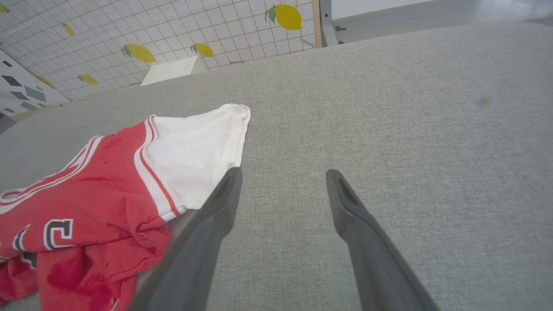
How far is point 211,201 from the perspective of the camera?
0.084 m

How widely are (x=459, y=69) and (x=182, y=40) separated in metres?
0.835

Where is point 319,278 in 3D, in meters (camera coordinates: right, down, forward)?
(0.028, 0.087, 0.147)

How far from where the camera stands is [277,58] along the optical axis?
1.069ft

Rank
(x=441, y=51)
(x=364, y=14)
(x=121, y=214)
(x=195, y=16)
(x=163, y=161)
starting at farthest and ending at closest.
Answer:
(x=364, y=14), (x=195, y=16), (x=441, y=51), (x=163, y=161), (x=121, y=214)

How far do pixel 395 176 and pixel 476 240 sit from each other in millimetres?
66

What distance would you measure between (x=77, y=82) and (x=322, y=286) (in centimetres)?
130.3

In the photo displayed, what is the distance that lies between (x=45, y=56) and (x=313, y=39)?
1088mm

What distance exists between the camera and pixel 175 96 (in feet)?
1.034

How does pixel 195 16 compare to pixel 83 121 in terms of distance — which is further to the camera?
pixel 195 16

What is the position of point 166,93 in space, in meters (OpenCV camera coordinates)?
(-0.174, -0.093, 0.329)

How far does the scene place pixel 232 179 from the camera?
9.7 cm

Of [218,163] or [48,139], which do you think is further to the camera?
[48,139]

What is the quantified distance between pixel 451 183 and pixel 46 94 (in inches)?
61.31

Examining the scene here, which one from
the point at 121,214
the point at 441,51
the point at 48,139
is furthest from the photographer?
the point at 48,139

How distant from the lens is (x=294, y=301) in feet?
0.470

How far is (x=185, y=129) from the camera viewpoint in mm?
234

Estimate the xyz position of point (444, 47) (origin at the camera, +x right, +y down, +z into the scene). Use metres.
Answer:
(0.202, -0.129, 0.254)

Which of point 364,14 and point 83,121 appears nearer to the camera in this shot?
point 83,121

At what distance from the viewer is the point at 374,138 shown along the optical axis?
0.197 metres

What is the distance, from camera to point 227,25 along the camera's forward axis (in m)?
0.724

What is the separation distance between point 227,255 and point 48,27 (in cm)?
111.5

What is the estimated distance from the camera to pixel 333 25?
880 mm
